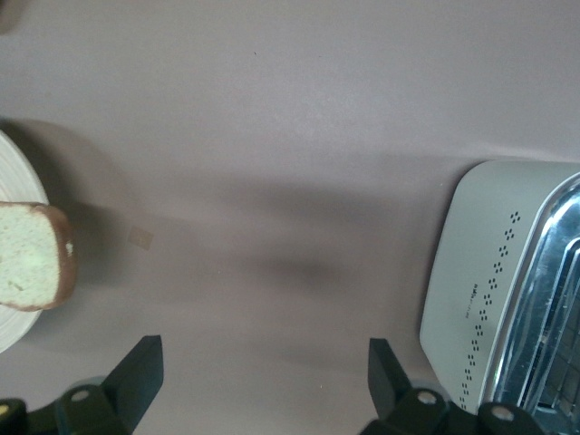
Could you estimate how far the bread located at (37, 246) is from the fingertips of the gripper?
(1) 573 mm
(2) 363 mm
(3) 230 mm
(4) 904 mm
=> 2
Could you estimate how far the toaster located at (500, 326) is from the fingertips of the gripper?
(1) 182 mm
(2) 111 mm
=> 1
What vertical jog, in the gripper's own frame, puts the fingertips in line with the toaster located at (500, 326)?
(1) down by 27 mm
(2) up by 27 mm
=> 1
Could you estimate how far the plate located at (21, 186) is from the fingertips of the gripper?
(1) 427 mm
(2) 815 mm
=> 1
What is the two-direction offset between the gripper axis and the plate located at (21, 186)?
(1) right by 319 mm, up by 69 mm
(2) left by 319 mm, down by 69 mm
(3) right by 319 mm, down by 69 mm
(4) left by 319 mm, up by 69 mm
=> 4
